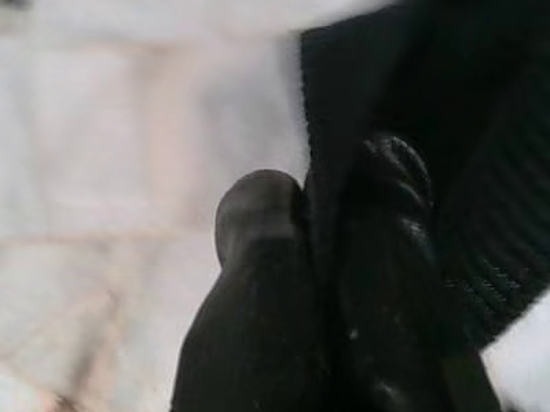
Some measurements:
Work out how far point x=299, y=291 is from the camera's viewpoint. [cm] 6.3 cm
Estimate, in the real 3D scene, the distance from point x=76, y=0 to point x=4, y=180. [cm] 26.3 cm
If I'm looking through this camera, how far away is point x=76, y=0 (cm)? 73.1 cm
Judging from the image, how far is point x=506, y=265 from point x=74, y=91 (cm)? 70.9 cm
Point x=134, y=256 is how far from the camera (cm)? 67.9 cm
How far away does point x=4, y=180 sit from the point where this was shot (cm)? 71.5 cm
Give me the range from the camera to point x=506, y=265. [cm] 10.6 cm
